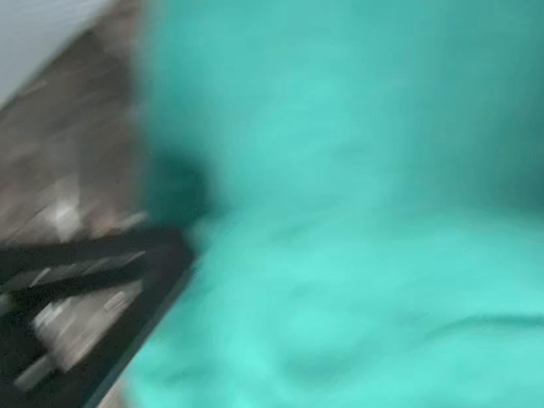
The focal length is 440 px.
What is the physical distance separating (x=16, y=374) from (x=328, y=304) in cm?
9.4

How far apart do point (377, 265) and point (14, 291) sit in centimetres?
11.2

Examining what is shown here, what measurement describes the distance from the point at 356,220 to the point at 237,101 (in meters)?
0.065

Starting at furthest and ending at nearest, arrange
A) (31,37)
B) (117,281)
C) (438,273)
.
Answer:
(31,37)
(117,281)
(438,273)

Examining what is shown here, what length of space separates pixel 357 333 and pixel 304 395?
4.2 cm

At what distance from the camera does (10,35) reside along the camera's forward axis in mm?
251

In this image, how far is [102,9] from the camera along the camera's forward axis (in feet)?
0.928

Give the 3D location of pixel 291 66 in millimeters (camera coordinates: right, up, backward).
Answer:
(9, 46, -166)

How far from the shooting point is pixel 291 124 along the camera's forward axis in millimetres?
169

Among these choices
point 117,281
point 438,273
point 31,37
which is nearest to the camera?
point 438,273

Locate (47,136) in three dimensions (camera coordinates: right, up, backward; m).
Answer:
(-0.137, 0.041, -0.349)

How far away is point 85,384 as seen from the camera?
15.8cm

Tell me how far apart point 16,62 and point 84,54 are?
0.117ft

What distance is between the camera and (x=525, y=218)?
135 mm

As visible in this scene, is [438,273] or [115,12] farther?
[115,12]

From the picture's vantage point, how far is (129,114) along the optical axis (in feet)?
0.933

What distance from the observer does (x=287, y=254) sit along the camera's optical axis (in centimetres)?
18.1

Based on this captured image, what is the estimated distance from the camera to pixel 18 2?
22.7 centimetres

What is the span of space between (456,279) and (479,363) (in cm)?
3.1

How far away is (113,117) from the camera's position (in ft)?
0.971

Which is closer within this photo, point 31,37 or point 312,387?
point 312,387

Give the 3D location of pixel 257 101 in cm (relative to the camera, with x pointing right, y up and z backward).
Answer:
(-0.3, 3.6, -17.7)

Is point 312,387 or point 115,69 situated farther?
point 115,69
